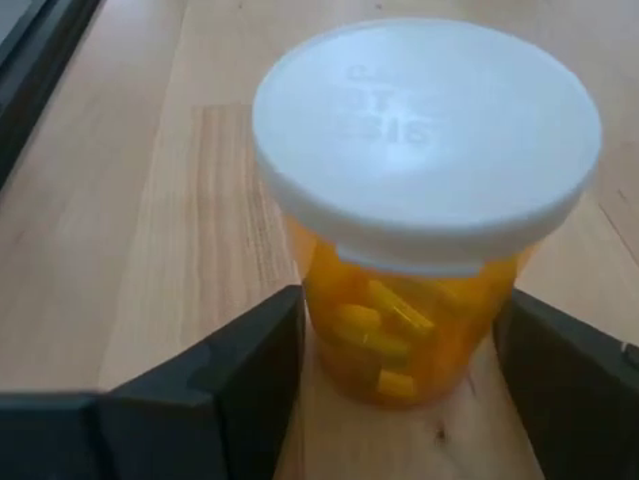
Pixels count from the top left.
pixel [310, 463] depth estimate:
8.9 cm
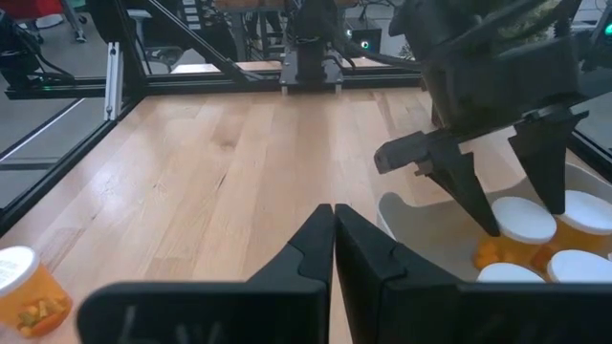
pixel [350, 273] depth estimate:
8.6 cm
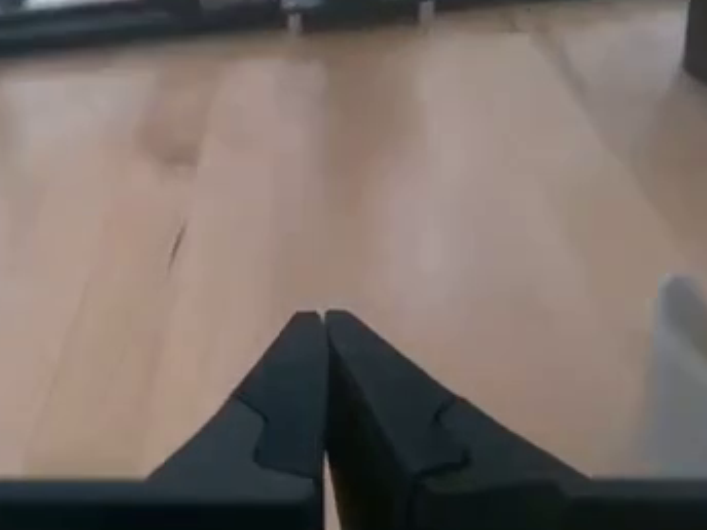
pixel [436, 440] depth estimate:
6.7 cm
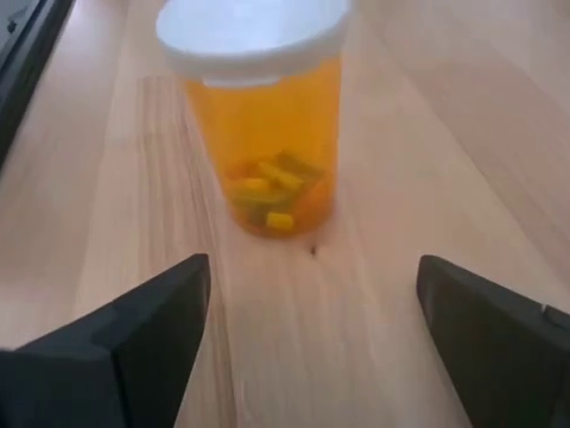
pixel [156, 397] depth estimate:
7.1 cm
